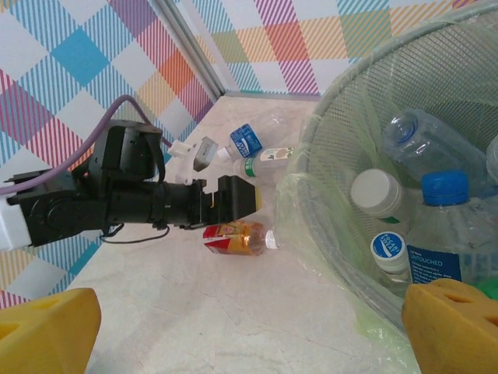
### Should the gripper translate right or left in the image frame to increase separation from the white cap near [387, 245]?
left

### Based on this photo, does the end effector appear right of the bottle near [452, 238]? Answer yes or no.
no

